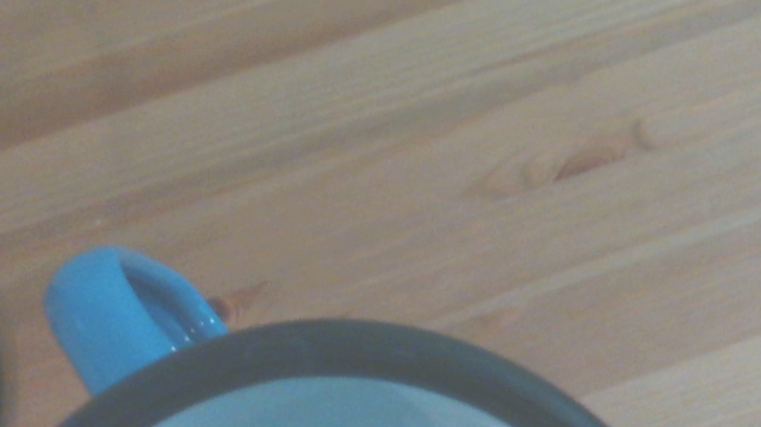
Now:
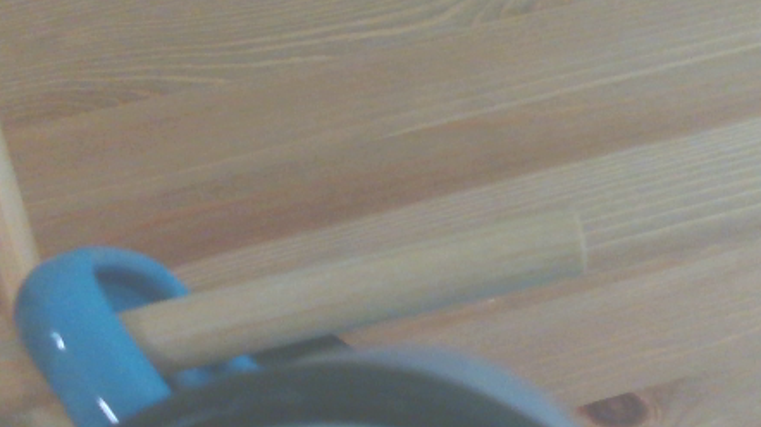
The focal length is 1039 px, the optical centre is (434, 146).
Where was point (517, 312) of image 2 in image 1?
[119, 230]
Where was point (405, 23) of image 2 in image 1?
out of view
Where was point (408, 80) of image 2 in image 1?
[48, 26]
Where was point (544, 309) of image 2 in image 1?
[145, 225]
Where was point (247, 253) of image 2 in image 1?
out of view
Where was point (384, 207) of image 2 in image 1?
[10, 144]
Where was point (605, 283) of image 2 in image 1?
[206, 197]
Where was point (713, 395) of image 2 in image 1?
[293, 292]
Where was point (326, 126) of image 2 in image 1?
out of view
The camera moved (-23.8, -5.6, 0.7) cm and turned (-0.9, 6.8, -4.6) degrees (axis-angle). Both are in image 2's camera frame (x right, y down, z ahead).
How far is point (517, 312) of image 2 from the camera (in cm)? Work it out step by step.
Match in image 1: (119, 230)
Lens distortion: small
Without the rotation = (119, 230) rotated by (0.9, -6.8, 4.6) degrees = (-26, 185)
Shift in x = -26 − 517 = -543 px
Pixels from centre = -26 − 434 = -460 px
Depth = (focal length × move right − pixels from centre × move ahead) ÷ shift = (1039 × (-23.8) − (-460) × 0.7) ÷ (-543) = (-24728.2 − (-322)) ÷ (-543) = -24406.2 ÷ (-543) = 44.9 cm
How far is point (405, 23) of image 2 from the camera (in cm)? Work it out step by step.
Match in image 1: out of view, so can't triangulate
Depth ≈ 50.8 cm
